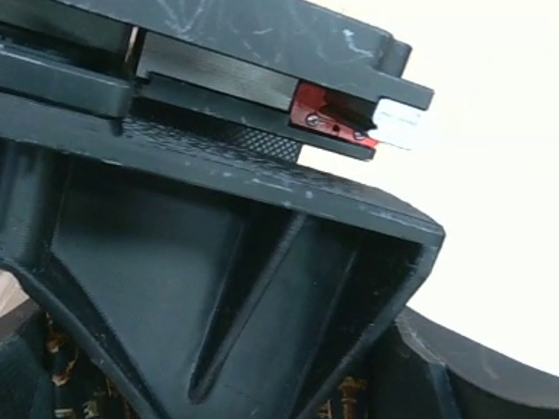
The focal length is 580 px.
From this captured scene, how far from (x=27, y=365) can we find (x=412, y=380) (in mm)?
66

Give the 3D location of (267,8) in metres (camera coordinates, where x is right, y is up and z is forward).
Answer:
(-0.002, 0.026, 0.074)

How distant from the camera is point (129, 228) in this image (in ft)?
0.29

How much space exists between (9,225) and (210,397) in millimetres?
48

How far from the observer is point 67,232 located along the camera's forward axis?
3.32 inches

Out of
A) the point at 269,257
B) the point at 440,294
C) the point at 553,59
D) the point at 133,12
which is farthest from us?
the point at 553,59

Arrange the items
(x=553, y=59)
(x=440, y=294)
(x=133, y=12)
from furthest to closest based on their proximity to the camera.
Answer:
1. (x=553, y=59)
2. (x=440, y=294)
3. (x=133, y=12)

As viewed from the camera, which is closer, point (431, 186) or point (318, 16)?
point (318, 16)

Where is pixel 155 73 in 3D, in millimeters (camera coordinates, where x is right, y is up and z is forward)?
(-18, 19, 80)

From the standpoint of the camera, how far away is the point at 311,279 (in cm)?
10.0

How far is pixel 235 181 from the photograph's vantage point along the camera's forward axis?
7.5cm

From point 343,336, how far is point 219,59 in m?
0.05

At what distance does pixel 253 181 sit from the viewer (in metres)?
0.07

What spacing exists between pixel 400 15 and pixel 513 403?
0.18m

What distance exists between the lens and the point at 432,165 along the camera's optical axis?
0.21 metres

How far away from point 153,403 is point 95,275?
0.03m

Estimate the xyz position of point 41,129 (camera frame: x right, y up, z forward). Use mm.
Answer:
(-28, 9, 66)

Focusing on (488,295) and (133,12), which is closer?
(133,12)

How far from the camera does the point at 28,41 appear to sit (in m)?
0.07

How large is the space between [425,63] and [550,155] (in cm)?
5.7

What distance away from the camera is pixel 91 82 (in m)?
0.07

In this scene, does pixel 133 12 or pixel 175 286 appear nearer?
pixel 133 12

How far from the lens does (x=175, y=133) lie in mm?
81
